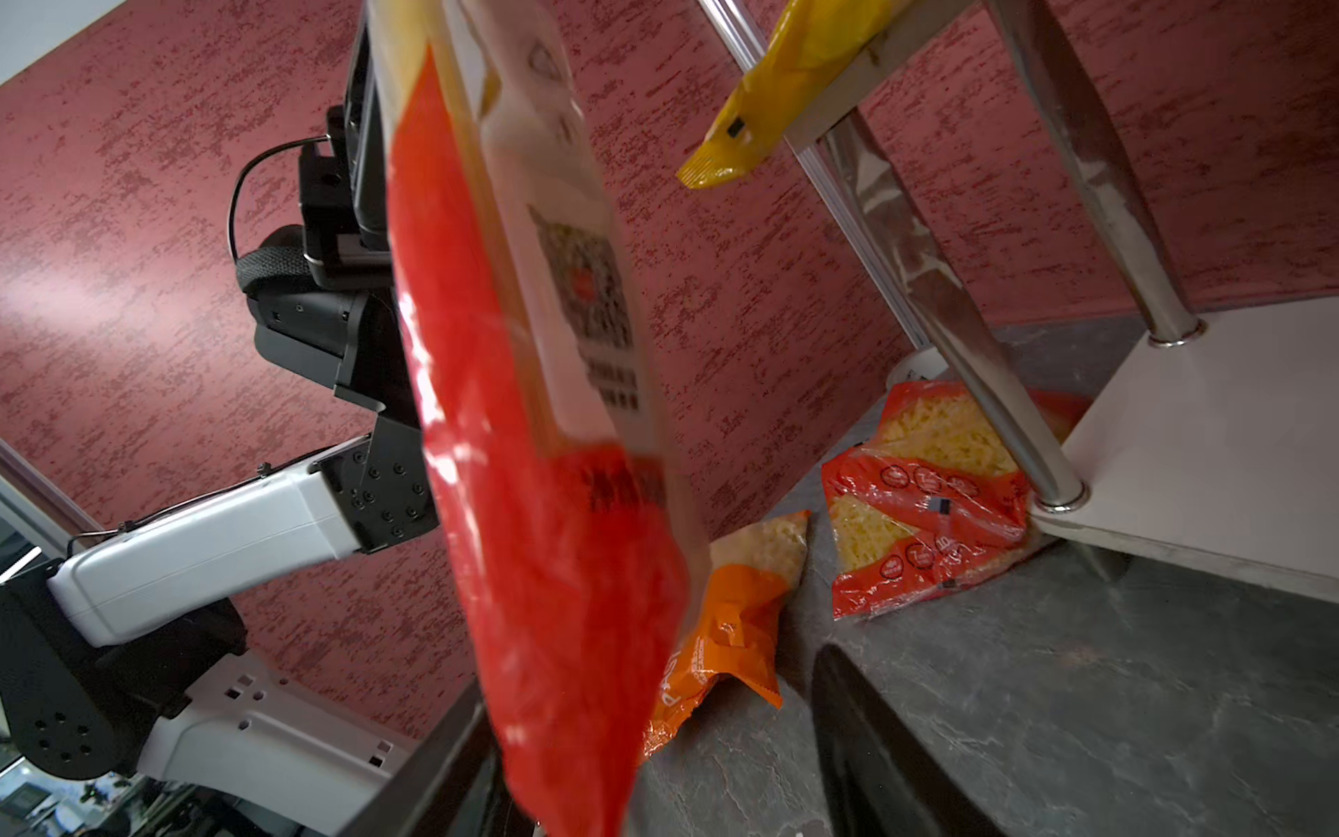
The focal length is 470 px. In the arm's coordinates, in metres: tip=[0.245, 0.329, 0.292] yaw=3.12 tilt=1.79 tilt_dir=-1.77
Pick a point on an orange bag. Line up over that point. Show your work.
Orange bag: at (730, 636)
Going straight down, the gripper lands: below the picture
Error right in the picture ≈ -0.069 m
Error up in the picture ≈ 0.290 m
Picture right, in the arm's axes = (cos(yaw), sin(yaw)) = (cos(3.12), sin(3.12)) = (-1.000, 0.022)
Picture up, in the arm's axes = (-sin(yaw), cos(yaw)) = (-0.022, -1.000)
Move = error right * picture right + error up * picture up = -0.069 * (-1.000, 0.022) + 0.290 * (-0.022, -1.000) = (0.063, -0.292) m
Target = tip + move = (0.245, 0.329) + (0.063, -0.292) = (0.308, 0.037) m
Length of the move = sqrt(0.063^2 + (-0.292)^2) = 0.299 m
Lined up to begin with (within 0.02 m)? 0.299 >= 0.02, so no
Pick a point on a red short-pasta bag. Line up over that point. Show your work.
Red short-pasta bag: at (936, 493)
Going straight down, the gripper lands: below the picture
Error right in the picture ≈ 0.130 m
Error up in the picture ≈ 0.249 m
Picture right, in the arm's axes = (cos(yaw), sin(yaw)) = (cos(3.12), sin(3.12)) = (-1.000, 0.022)
Picture up, in the arm's axes = (-sin(yaw), cos(yaw)) = (-0.022, -1.000)
Move = error right * picture right + error up * picture up = 0.130 * (-1.000, 0.022) + 0.249 * (-0.022, -1.000) = (-0.135, -0.246) m
Target = tip + move = (0.245, 0.329) + (-0.135, -0.246) = (0.110, 0.083) m
Length of the move = sqrt((-0.135)^2 + (-0.246)^2) = 0.281 m
Lined up to begin with (within 0.02 m)? 0.281 >= 0.02, so no
